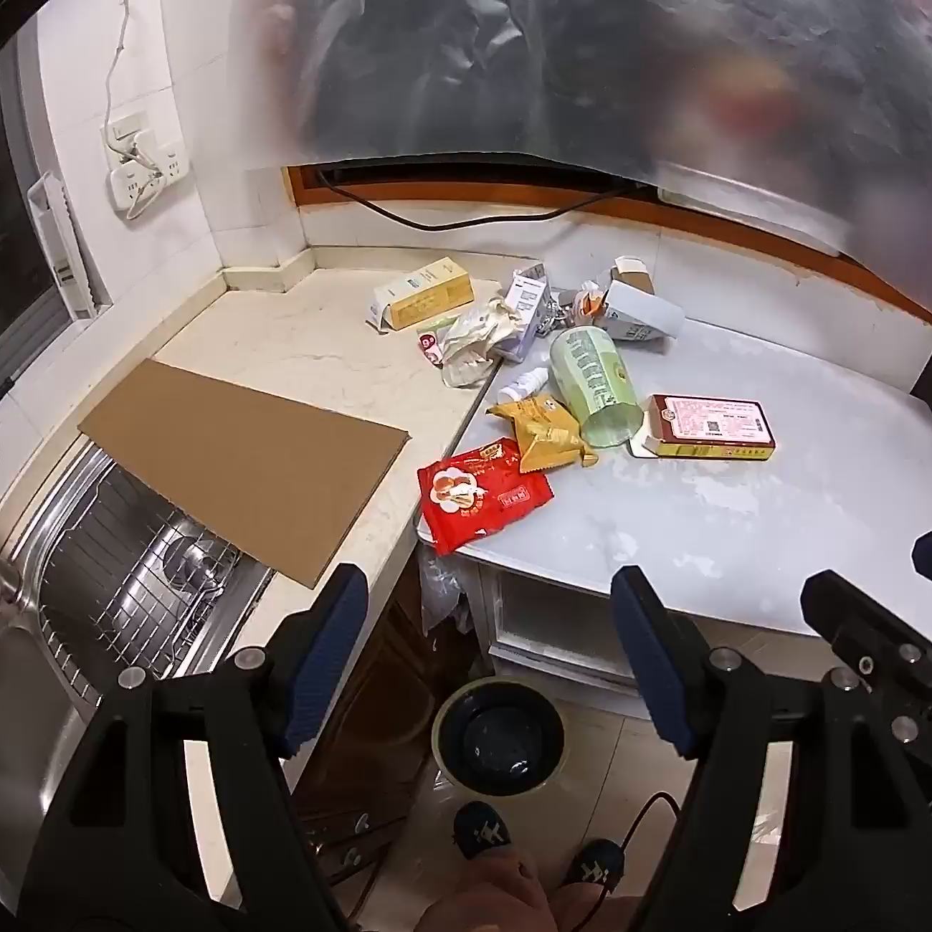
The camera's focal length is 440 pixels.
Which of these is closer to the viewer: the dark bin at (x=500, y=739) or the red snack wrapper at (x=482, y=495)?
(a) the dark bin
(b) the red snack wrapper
b
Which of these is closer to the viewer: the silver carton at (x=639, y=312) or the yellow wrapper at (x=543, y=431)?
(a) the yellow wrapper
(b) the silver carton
a
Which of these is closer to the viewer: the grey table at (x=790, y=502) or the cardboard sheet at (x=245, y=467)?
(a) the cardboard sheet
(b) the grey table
b
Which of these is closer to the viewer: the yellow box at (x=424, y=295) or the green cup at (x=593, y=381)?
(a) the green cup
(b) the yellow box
a
